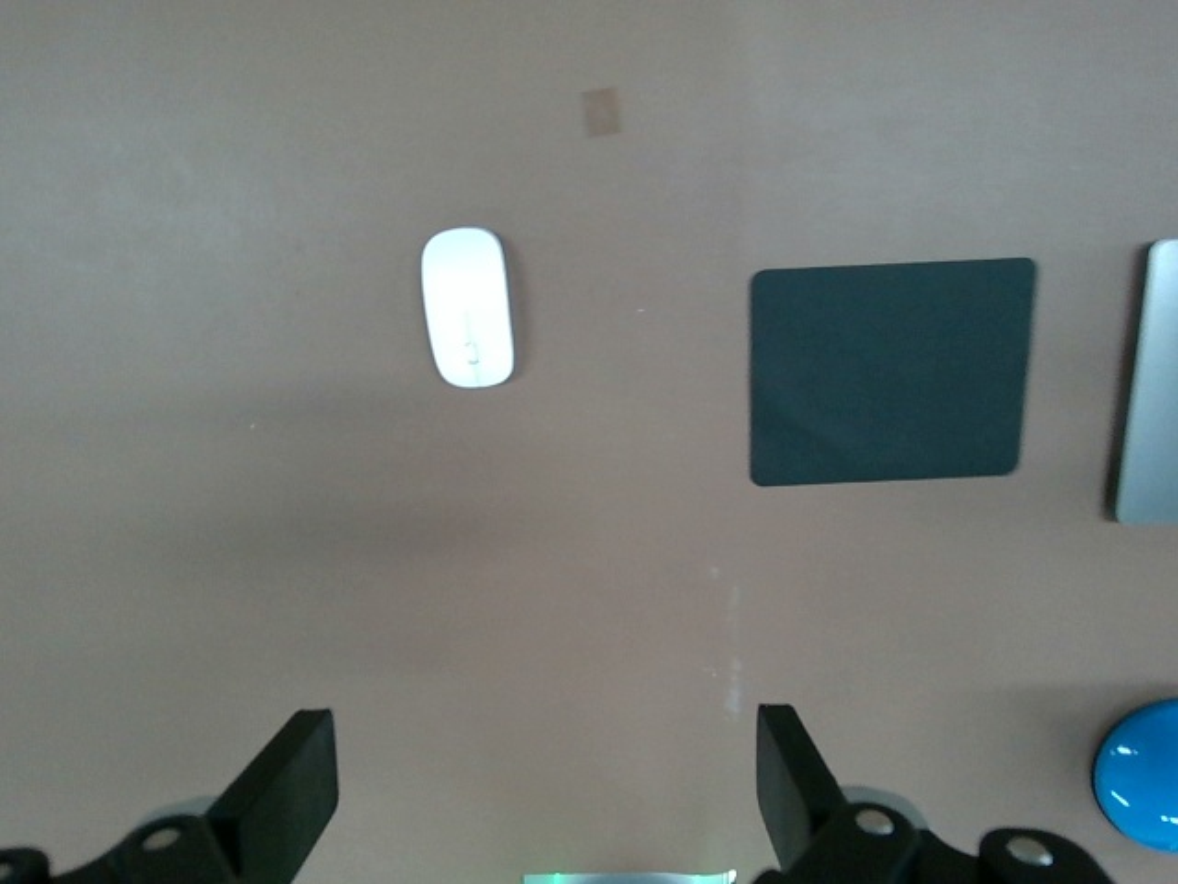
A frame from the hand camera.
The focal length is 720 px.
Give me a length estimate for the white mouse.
0.113 m
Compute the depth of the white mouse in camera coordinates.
0.510 m
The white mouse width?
0.061 m
